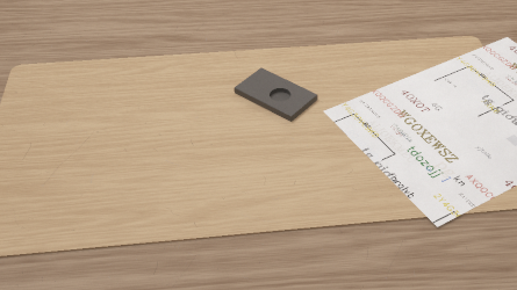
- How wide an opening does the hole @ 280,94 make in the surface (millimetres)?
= 26
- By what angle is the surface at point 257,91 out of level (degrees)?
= 1
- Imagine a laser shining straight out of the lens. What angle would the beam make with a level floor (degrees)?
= 43
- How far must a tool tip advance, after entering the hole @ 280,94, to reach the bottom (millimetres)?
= 6
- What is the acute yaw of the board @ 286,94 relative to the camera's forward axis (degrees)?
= 47
